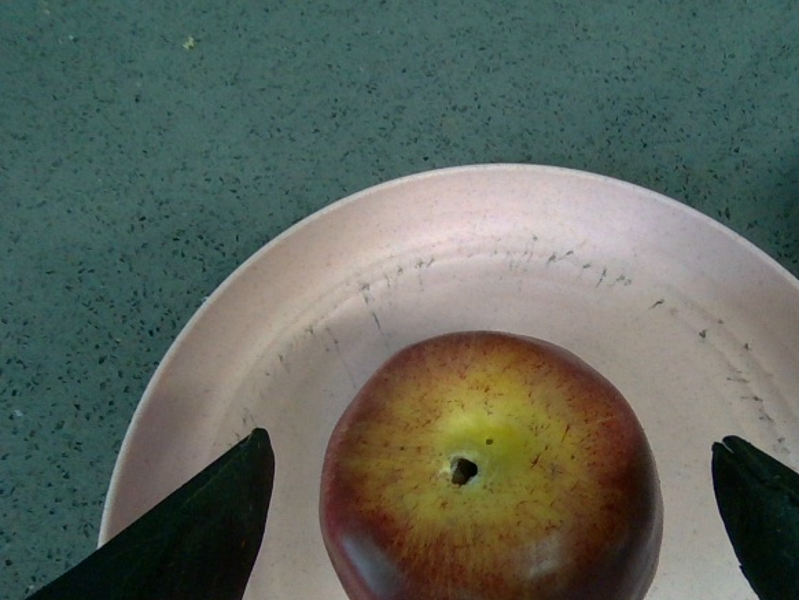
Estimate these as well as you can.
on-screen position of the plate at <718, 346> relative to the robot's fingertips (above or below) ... above
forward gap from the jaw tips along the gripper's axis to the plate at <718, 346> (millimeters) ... 81
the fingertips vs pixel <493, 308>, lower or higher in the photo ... lower
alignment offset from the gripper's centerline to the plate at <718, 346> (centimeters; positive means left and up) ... (-8.6, -2.6)
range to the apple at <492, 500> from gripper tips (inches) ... 0.3
